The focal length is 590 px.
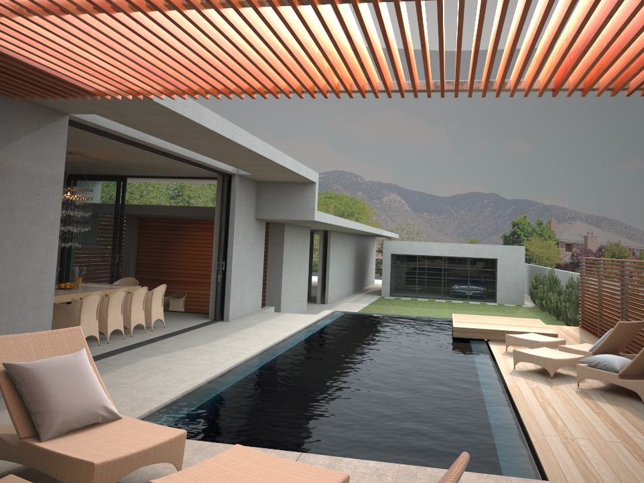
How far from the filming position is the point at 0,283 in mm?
6413

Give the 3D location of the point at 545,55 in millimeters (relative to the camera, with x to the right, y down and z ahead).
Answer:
(1451, -1201, 3736)

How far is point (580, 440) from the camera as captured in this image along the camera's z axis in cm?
593

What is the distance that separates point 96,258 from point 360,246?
19449mm

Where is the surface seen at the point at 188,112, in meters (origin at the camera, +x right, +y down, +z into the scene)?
(-1.64, -1.59, 7.20)

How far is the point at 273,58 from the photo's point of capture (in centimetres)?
423

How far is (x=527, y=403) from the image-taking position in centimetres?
725

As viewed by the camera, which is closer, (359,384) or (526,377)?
(359,384)

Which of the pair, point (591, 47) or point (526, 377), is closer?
point (591, 47)

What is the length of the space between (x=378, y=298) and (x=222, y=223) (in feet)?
53.8

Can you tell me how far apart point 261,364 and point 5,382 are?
17.5ft

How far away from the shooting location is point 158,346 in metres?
10.0

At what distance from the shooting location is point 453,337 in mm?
12384

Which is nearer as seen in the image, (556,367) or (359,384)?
(359,384)

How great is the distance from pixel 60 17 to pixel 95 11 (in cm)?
23

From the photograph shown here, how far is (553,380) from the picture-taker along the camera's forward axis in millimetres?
8577

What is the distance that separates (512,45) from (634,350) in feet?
29.9

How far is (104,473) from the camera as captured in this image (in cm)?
332

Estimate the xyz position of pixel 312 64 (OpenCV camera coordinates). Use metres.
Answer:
(-0.07, -1.37, 4.49)

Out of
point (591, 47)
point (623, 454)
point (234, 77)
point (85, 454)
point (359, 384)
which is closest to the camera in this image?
point (85, 454)

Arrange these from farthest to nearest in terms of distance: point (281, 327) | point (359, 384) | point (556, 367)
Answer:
1. point (281, 327)
2. point (556, 367)
3. point (359, 384)

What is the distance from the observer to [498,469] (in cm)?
510

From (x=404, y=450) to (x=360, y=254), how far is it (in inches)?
1077
